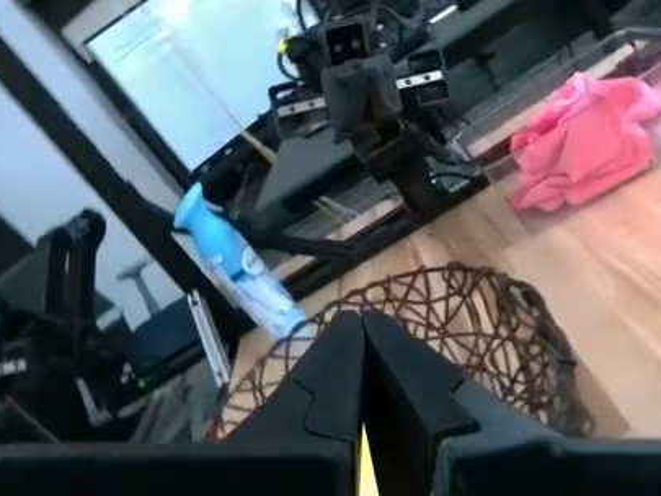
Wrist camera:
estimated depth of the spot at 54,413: 2485 mm
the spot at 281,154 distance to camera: 1604 mm
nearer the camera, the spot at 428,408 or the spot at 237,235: the spot at 428,408
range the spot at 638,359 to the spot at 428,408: 395 mm
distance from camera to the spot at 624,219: 531 mm
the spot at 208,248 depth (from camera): 670 mm
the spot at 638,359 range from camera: 393 mm
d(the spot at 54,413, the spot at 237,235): 2314 mm
